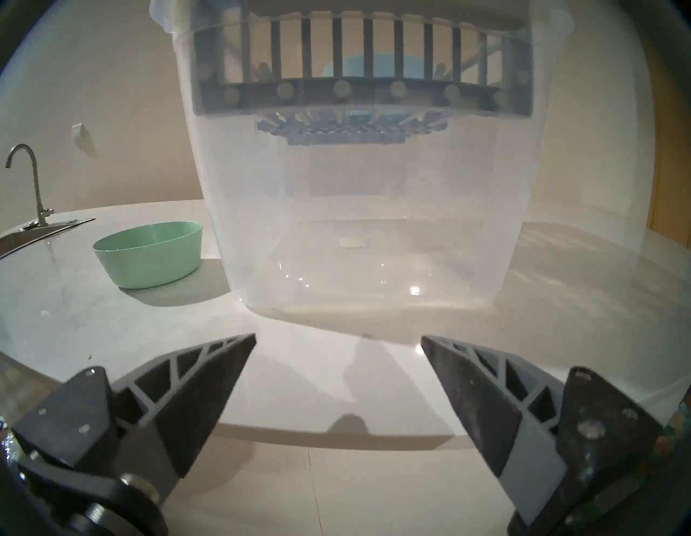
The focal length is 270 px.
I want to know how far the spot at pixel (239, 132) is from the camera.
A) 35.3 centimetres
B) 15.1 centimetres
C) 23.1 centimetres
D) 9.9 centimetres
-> B)
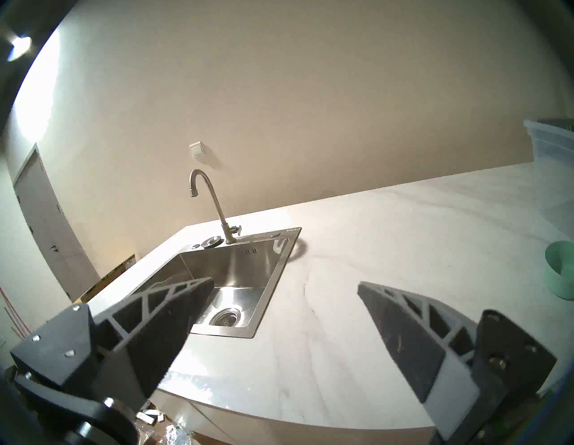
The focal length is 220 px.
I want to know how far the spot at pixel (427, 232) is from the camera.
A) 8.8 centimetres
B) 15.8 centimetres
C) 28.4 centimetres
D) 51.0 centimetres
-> D)
